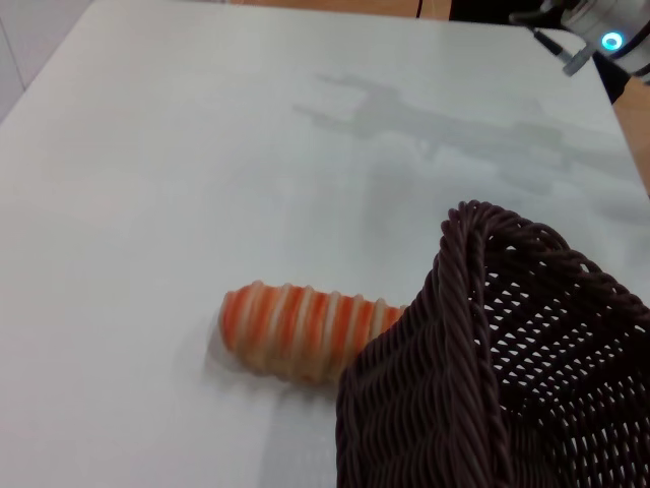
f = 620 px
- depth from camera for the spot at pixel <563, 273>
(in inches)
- I'd say 13.5 in.
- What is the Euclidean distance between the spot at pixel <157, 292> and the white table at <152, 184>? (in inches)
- About 4.8 in apart.
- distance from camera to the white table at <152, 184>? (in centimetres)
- About 54.6 cm from the camera.
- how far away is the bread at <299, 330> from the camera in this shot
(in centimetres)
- I'd estimate 39.7 cm.
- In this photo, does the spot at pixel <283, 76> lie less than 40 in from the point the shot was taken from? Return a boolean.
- True
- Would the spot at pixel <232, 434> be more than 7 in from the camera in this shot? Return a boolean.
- True
